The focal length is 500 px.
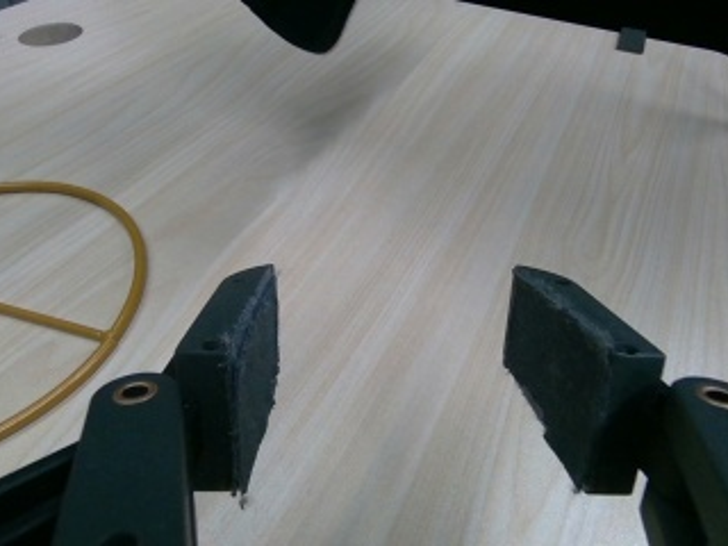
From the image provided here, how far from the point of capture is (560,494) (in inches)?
6.59

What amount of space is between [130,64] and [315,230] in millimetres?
239

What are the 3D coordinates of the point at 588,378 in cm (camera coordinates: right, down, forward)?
(3.5, 1.6, 7.7)

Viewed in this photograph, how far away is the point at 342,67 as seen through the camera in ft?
1.237

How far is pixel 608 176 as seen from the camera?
294 mm

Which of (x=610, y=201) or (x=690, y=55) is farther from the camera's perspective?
(x=690, y=55)

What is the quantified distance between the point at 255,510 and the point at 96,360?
0.088 m

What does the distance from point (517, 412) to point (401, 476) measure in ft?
0.169

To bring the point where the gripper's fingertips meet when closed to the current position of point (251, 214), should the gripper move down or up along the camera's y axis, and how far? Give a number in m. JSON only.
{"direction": "up", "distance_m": 0.038}

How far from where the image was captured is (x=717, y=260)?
0.249 m

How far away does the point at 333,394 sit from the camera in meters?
0.189

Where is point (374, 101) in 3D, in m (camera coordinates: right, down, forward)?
(0.007, -0.119, 0.343)

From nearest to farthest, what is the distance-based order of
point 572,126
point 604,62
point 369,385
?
point 369,385 < point 572,126 < point 604,62

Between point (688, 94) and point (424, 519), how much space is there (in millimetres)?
368

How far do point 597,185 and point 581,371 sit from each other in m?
0.240

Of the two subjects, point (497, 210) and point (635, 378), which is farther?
point (497, 210)

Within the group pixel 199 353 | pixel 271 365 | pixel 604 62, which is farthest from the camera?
pixel 604 62

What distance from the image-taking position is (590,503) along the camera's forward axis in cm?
16.6

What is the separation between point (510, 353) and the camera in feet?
0.358

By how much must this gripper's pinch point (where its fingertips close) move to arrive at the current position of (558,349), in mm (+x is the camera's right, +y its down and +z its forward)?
(27, 6, -28)

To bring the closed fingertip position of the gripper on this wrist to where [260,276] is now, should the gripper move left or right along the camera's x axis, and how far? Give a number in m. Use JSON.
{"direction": "left", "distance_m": 0.027}

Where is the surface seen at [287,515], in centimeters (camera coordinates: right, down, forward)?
(-2.5, 7.8, 15.9)

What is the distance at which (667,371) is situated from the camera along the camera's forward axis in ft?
0.664

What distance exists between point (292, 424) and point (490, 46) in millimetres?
359

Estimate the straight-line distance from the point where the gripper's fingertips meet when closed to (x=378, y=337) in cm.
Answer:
9.6

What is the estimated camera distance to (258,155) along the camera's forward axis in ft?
0.962

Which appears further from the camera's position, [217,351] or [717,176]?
[717,176]
